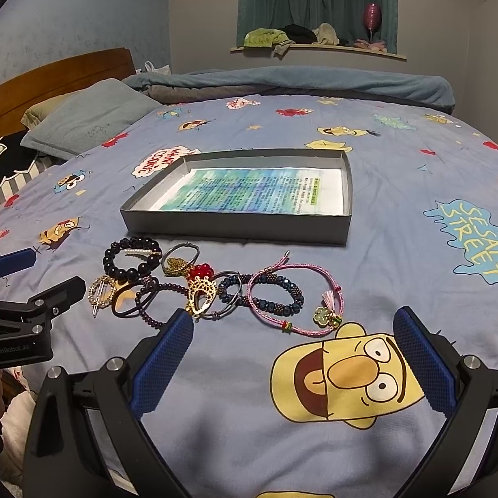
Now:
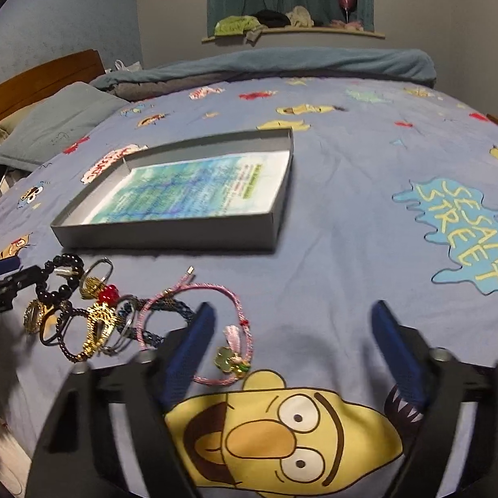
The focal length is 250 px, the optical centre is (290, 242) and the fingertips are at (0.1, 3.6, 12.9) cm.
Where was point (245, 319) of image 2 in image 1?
[338, 286]
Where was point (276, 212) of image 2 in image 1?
[349, 216]
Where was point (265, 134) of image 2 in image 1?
[321, 153]
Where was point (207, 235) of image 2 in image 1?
[291, 229]
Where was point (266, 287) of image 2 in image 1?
[345, 267]
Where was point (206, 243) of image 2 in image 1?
[289, 236]
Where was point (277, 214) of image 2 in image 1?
[349, 218]
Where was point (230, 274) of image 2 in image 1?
[317, 257]
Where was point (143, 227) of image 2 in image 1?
[230, 217]
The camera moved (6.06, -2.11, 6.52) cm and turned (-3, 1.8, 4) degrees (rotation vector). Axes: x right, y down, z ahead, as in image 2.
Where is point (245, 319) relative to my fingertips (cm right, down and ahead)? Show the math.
Same point in image 1: (338, 286)
Lens distortion: small
With the camera's turn undone = (338, 286) rotated by (3, -1.8, -4) degrees = (332, 269)
Shift in x = 332 - 245 = 87 px
Pixels from centre = 332 - 290 = 42 px
Depth = (focal length * move right - pixels from centre * move ahead) / shift = (250 * 6.06 - 42 * 6.52) / 87 = (1515 - 273.84) / 87 = 1241.16 / 87 = 14.3 cm
Right of the camera ~ -2.7 cm
Down from the camera ~ 4.6 cm
From the fingertips = (right, down, depth) - fingertips = (-2.7, 4.6, 14.3) - (0.1, 3.6, 12.9) = (-2.8, 1.0, 1.4) cm
Would the fingertips close on that exact spot? maybe
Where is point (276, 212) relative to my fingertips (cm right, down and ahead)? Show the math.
Same point in image 1: (349, 216)
Lens distortion: small
With the camera's turn undone = (349, 216) rotated by (3, -1.8, -4) degrees = (339, 199)
Shift in x = 339 - 276 = 63 px
Pixels from centre = 339 - 290 = 49 px
Depth = (focal length * move right - pixels from centre * move ahead) / shift = (250 * 6.06 - 49 * 6.52) / 63 = (1515 - 319.48) / 63 = 1195.52 / 63 = 19.0 cm
Right of the camera = (x - centre x) * depth / focal length = (276 - 290) * 19.0 / 250 = -1.1 cm
Down from the camera = (y - centre y) * depth / focal length = (212 - 242) * 19.0 / 250 = -2.3 cm
From the fingertips = (right, down, depth) - fingertips = (-1.1, -2.3, 19.0) - (0.1, 3.6, 12.9) = (-1.2, -5.9, 6.1) cm
Would the fingertips close on that exact spot? no
